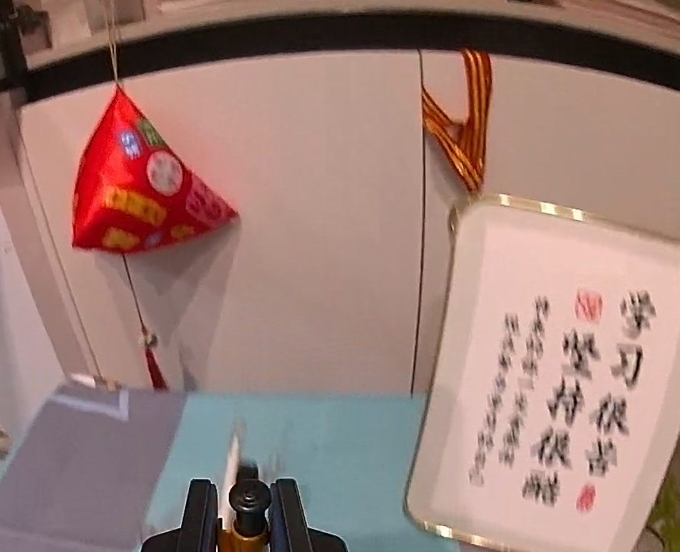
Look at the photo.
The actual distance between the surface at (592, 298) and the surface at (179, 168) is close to 16.8 inches.
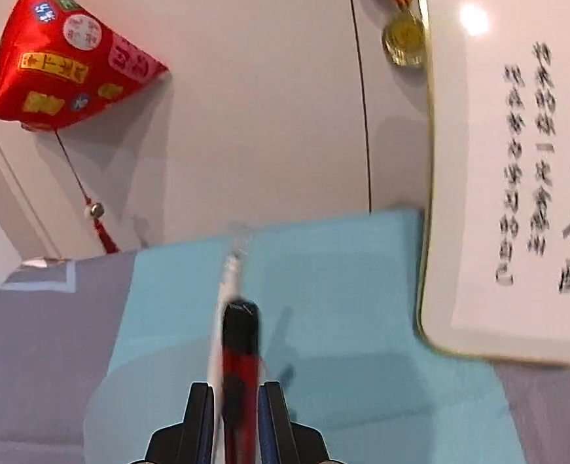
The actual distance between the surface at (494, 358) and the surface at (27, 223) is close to 26.0 inches.
